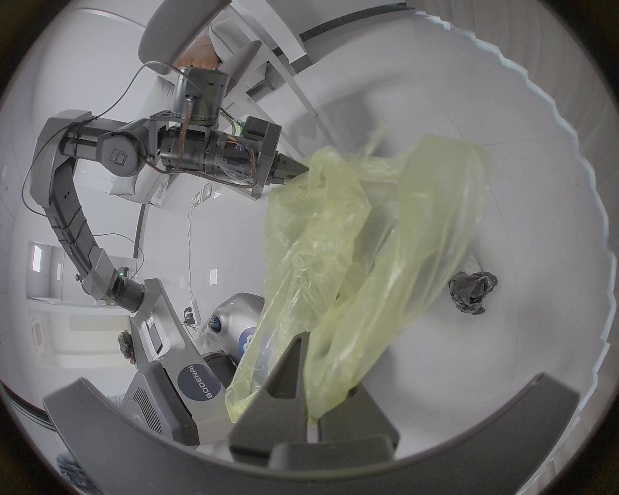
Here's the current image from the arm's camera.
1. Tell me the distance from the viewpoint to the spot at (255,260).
approximately 0.707 meters
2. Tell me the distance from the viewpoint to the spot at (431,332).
approximately 0.362 meters
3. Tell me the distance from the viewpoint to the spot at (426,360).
approximately 0.352 meters
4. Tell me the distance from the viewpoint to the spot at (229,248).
approximately 0.812 meters
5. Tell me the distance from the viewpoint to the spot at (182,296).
approximately 1.033 meters
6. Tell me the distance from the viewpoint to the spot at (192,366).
approximately 0.230 meters
